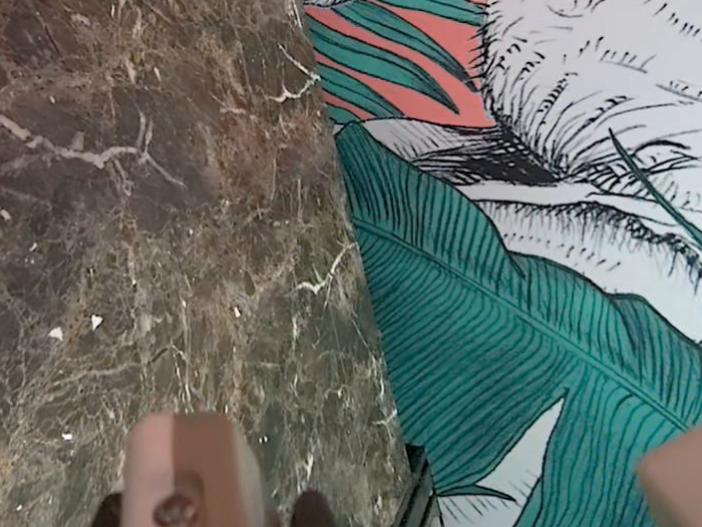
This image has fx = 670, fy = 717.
From the viewpoint of this photo, the spot at pixel (1, 302) is 25.6 centimeters away.
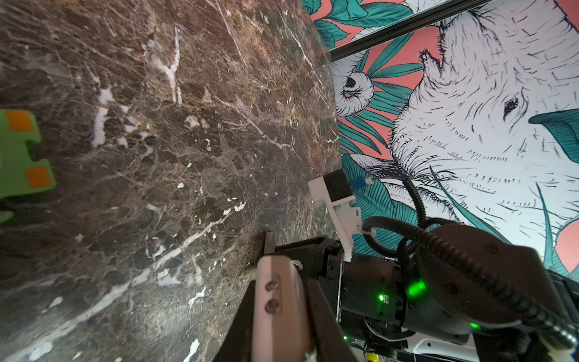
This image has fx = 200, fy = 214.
From the viewpoint of this photo, the spot at pixel (197, 139) is 20.1 centimeters away.
